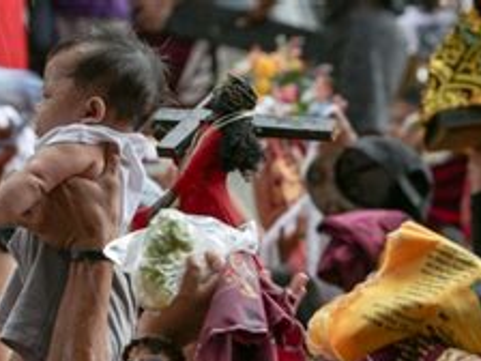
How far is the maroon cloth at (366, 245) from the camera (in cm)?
1312.4
